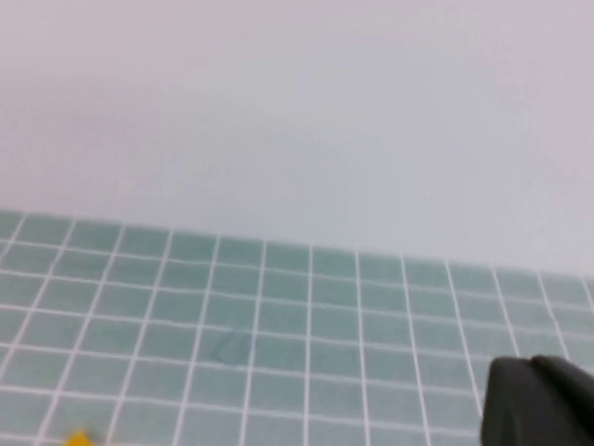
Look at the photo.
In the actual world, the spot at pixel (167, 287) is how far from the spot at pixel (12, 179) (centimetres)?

roughly 18.0 centimetres

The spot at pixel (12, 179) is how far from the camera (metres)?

The camera is 0.563 metres from the spot at pixel (12, 179).

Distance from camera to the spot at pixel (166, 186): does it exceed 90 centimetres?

no

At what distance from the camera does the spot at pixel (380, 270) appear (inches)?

Its depth is about 23.8 inches.

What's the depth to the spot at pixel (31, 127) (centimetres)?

Approximately 52.4 centimetres.

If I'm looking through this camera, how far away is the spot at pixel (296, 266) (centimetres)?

About 59.1 centimetres from the camera.

